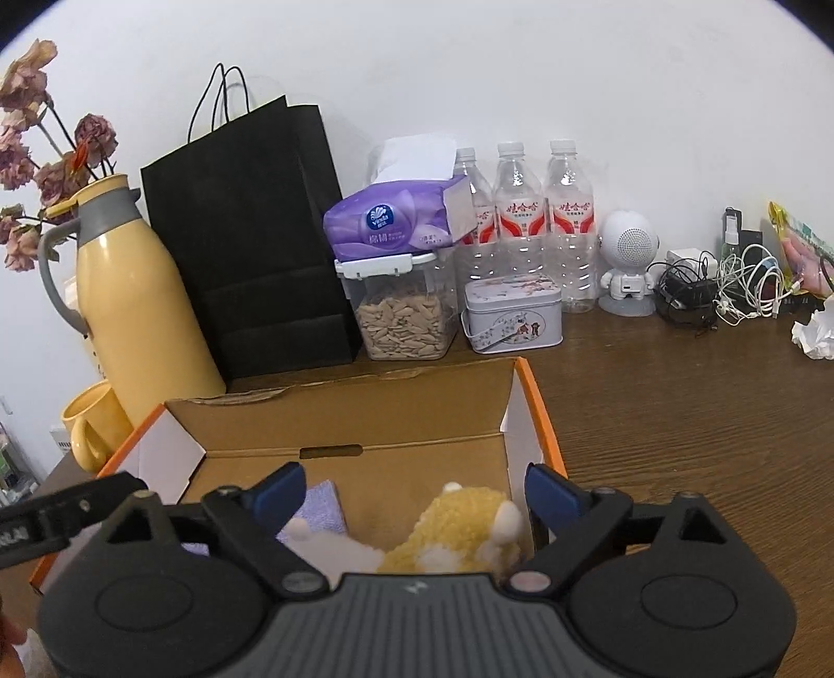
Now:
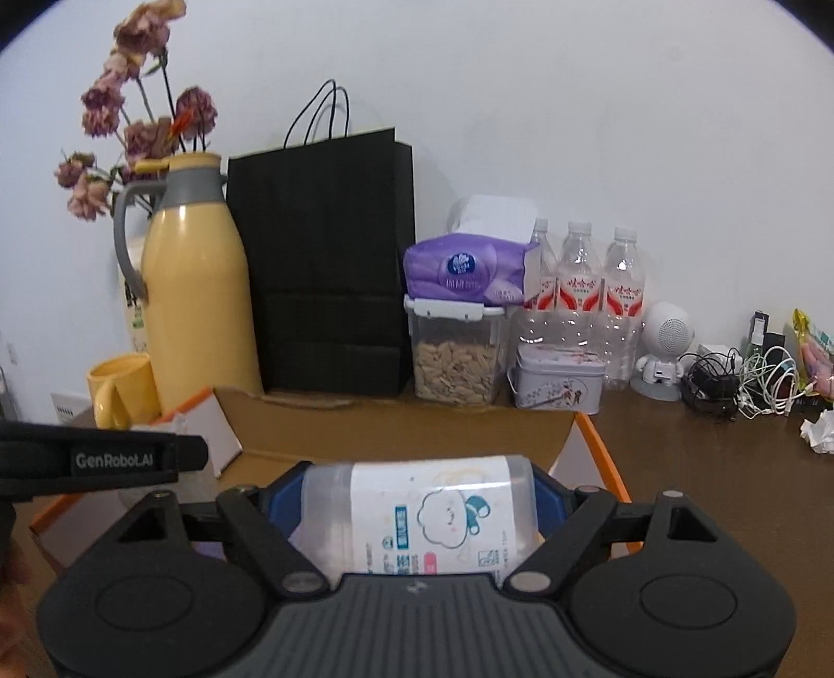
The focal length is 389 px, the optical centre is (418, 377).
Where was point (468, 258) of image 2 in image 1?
[385, 210]
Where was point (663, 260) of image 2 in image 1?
[611, 167]
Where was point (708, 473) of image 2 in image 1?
[687, 396]
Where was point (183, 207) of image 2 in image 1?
[102, 236]
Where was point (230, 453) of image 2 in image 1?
[196, 459]
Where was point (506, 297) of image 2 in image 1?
[432, 241]
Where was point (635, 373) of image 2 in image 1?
[602, 290]
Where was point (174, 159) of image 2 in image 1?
[81, 192]
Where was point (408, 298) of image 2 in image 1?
[337, 262]
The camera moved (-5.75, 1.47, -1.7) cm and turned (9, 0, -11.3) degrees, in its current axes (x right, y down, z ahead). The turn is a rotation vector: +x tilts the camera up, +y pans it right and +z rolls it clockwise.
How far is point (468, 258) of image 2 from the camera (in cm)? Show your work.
In image 1: (385, 210)
Lens distortion: too large to triangulate
Estimated depth ≈ 39.1 cm
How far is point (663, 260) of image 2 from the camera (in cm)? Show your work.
In image 1: (611, 167)
Lens distortion: too large to triangulate
Estimated depth ≈ 47.1 cm
